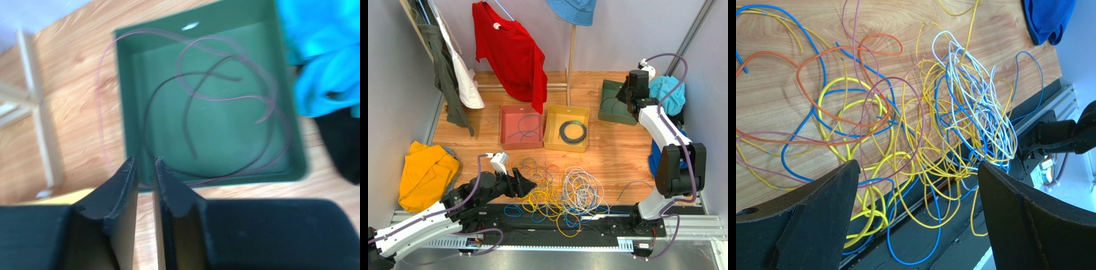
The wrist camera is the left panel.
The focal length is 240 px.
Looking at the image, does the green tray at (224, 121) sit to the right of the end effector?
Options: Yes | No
Yes

